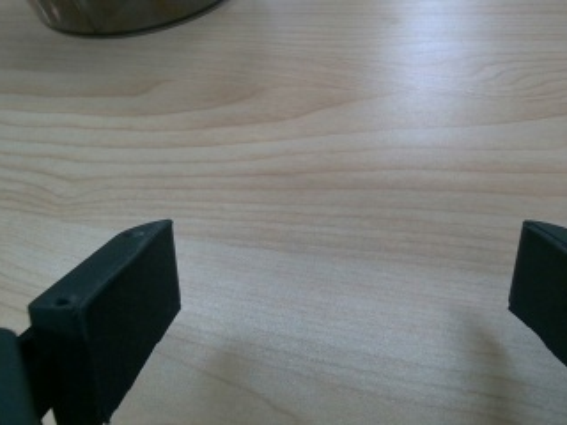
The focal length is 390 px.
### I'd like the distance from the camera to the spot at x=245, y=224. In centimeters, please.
approximately 14 centimeters

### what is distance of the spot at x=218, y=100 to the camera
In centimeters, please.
approximately 18 centimeters

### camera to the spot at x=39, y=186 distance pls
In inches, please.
approximately 6 inches

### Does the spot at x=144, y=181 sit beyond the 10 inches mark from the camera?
no

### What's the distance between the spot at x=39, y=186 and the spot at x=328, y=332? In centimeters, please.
approximately 13 centimeters

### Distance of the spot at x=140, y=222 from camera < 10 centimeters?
no

